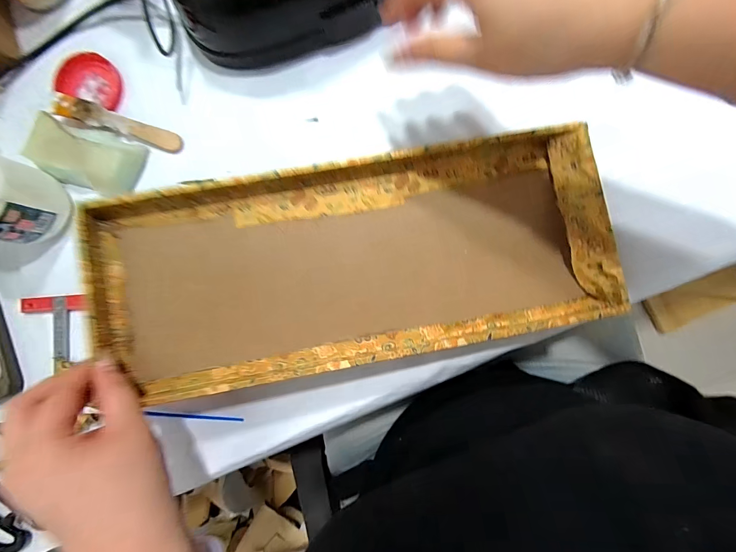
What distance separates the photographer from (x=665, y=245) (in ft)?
1.045

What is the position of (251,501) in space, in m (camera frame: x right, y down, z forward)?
(-0.251, 0.487, 0.731)

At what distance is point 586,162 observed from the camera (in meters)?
0.299

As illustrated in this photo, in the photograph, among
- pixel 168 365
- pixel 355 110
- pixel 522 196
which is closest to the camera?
pixel 168 365

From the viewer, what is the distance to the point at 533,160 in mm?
317

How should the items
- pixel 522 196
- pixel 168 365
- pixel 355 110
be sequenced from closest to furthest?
pixel 168 365, pixel 522 196, pixel 355 110

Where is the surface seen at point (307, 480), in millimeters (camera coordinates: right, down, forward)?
(-89, 299, 496)

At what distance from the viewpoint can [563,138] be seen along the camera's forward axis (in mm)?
306

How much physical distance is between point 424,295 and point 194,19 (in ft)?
1.101

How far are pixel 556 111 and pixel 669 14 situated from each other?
284 millimetres

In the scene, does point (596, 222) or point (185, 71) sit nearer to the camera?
point (596, 222)

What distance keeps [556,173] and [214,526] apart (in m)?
0.931

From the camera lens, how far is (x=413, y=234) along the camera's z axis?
0.311m

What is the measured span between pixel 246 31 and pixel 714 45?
354 mm

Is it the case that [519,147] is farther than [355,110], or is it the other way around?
[355,110]

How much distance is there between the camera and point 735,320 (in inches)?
37.49

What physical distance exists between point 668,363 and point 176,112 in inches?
49.86

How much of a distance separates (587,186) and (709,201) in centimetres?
17.6

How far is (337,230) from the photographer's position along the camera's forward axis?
0.307 meters

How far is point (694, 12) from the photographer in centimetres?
15.2

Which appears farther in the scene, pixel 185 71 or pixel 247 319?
pixel 185 71

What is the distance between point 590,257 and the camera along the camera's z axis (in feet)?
0.969

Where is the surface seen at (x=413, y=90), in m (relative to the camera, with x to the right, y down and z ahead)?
(0.046, -0.187, 0.343)
